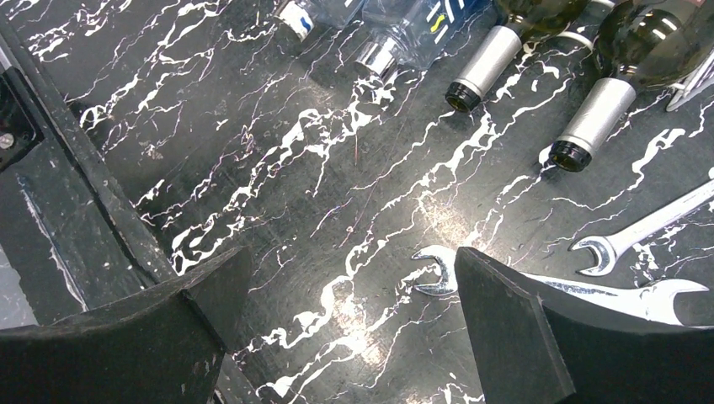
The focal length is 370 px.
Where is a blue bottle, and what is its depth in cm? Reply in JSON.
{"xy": [412, 34], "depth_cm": 29.3}
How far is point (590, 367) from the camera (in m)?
0.06
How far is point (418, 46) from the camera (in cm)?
30.4
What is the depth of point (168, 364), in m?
0.08
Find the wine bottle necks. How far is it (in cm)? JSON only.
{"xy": [596, 111], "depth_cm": 26.5}
